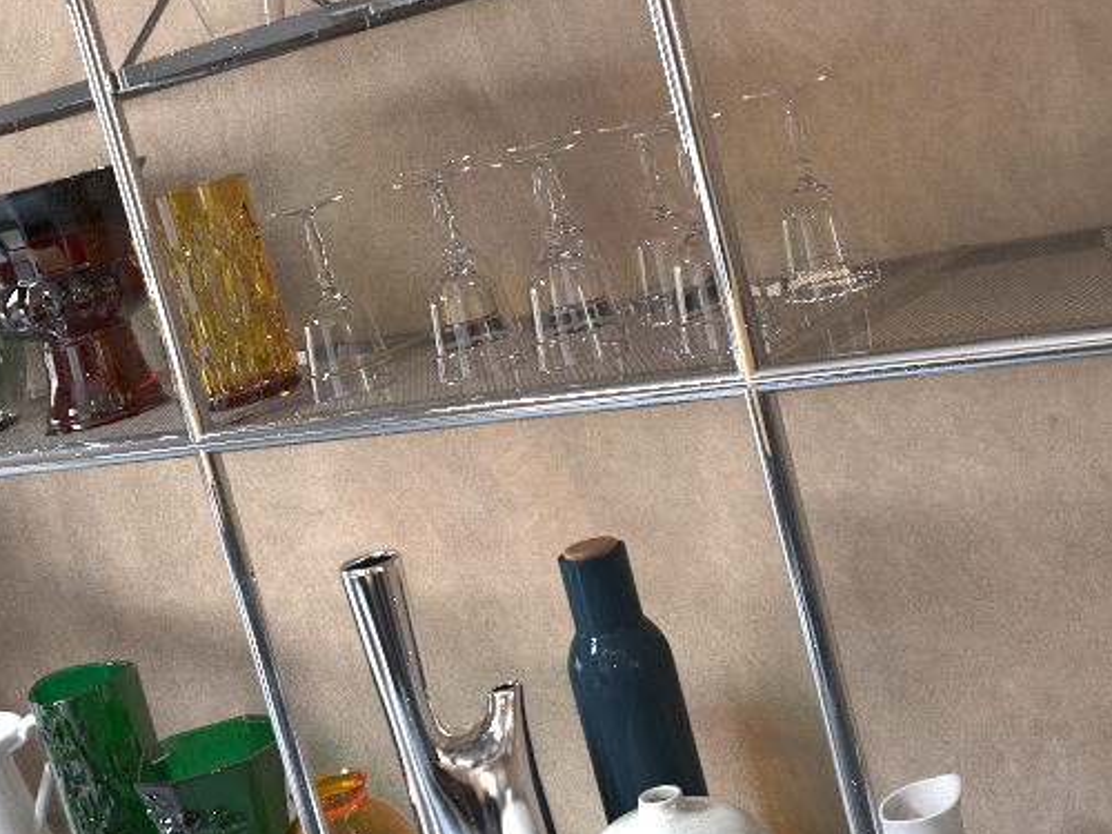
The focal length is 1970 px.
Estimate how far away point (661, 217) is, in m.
1.633
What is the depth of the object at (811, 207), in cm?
159.2
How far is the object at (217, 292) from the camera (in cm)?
186.1
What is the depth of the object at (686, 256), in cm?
148.5
